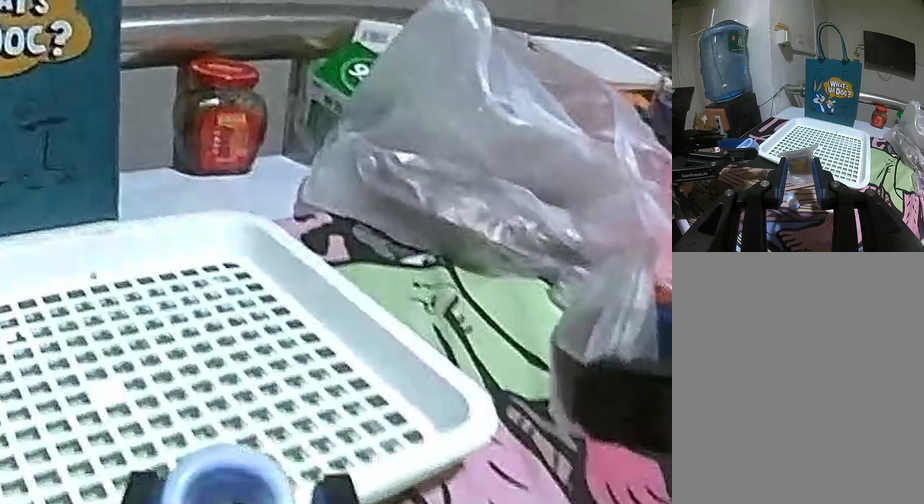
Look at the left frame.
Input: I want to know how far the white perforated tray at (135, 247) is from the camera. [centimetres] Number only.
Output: 46.0
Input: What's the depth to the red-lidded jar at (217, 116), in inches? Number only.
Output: 24.4
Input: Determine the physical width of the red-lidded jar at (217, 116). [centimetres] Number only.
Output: 8.8
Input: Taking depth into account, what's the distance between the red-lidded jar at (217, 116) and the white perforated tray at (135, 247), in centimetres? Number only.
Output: 21.5
